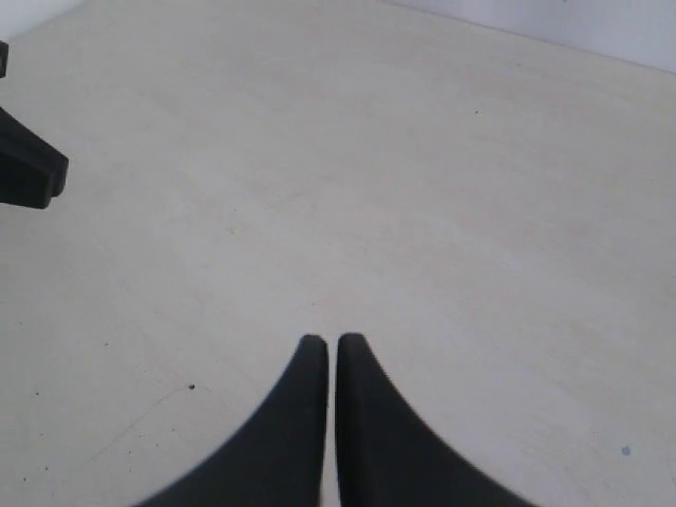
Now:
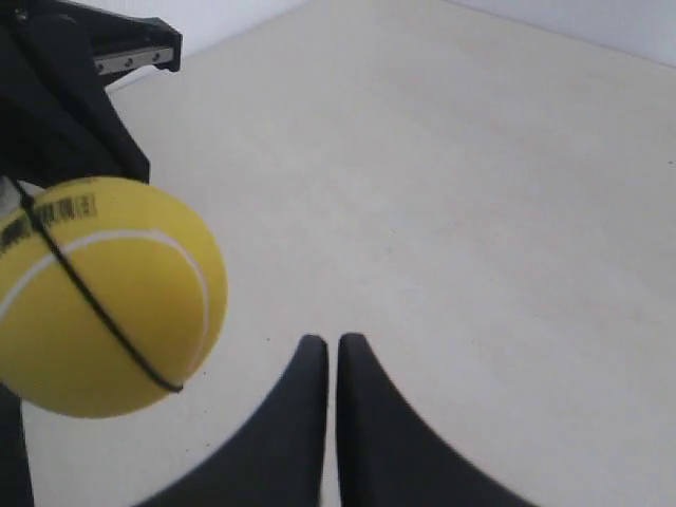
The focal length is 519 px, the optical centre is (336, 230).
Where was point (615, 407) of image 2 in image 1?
[440, 343]
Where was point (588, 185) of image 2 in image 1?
[407, 144]
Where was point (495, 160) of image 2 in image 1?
[324, 129]
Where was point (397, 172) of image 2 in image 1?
[230, 153]
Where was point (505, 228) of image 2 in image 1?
[337, 195]
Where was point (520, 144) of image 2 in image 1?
[345, 111]
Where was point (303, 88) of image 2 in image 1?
[124, 74]
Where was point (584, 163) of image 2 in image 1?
[402, 123]
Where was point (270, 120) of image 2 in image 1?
[89, 113]
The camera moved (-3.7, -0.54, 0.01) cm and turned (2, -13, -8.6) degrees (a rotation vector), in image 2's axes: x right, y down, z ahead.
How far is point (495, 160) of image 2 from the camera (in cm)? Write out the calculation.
Same point in image 1: (324, 129)
Lens distortion: small
Corrected for the turn = (324, 129) rotated by (-2, 13, 8.6) degrees = (457, 154)
Parallax in x = 457 − 495 = -38 px
Pixels from centre = 457 − 336 = 121 px
Depth = (focal length × move right − pixels from centre × move ahead) / parallax = (519 × (-3.7) − 121 × 0.01) / (-38) = (-1920.3 − 1.21) / (-38) = -1921.51 / (-38) = 50.6 cm
